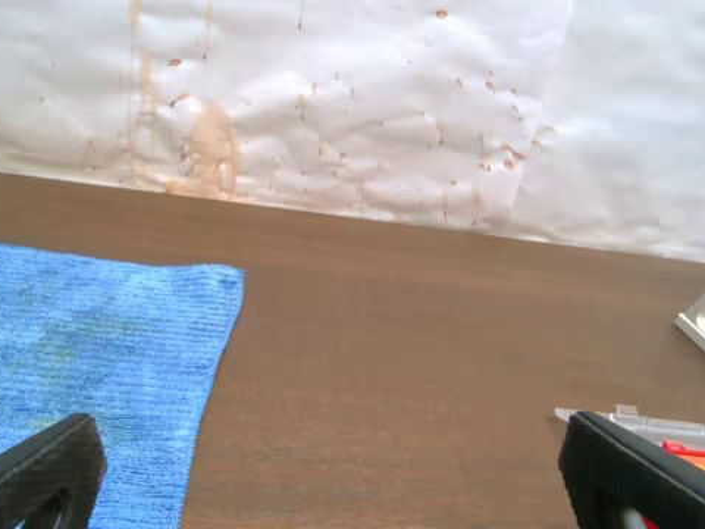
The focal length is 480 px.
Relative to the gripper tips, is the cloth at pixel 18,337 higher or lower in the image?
Higher
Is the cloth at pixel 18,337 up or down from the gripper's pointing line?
Down
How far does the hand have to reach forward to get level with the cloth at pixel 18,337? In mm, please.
Approximately 200mm
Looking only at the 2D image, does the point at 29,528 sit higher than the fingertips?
No
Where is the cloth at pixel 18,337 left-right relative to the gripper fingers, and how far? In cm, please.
23cm left
